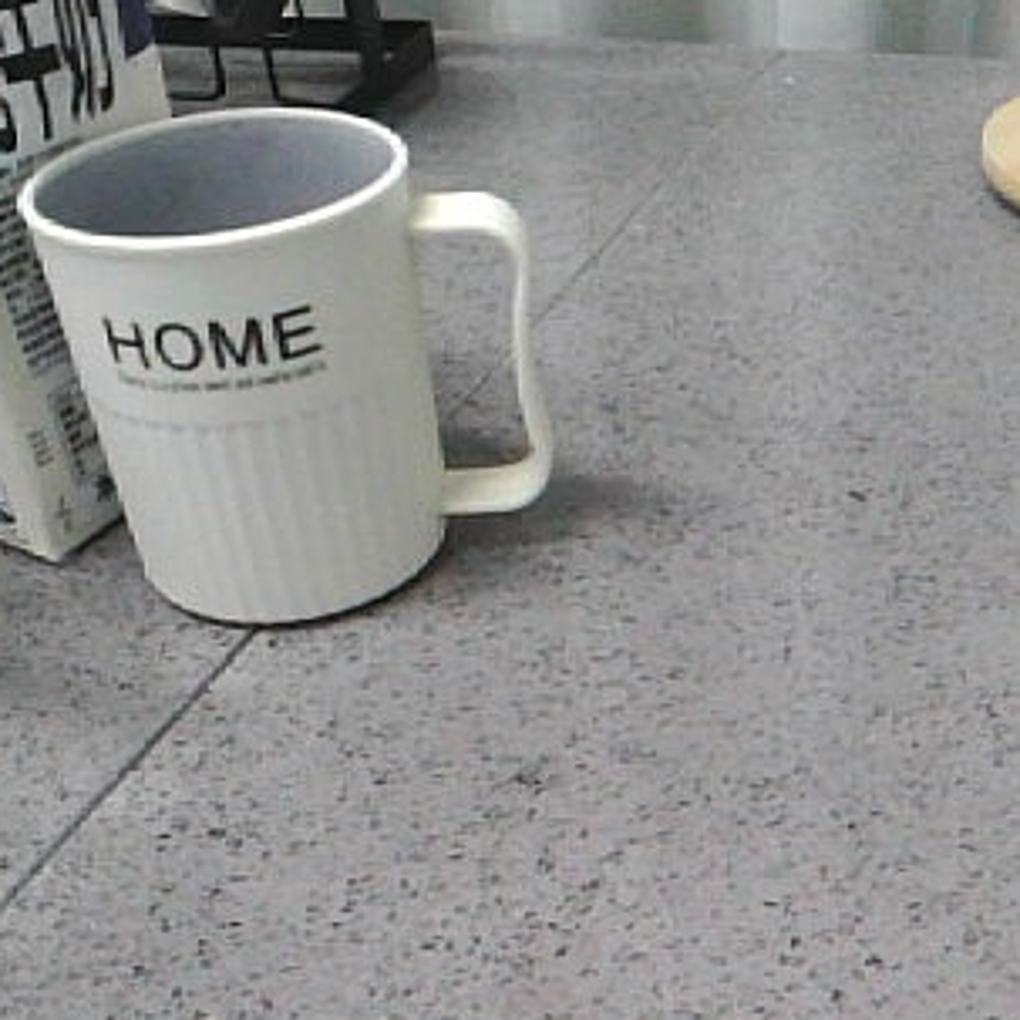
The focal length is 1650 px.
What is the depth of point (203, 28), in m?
0.744
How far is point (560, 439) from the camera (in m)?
0.460
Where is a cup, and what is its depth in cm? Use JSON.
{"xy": [227, 254], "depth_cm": 33.0}
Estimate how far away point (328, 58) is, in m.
0.729
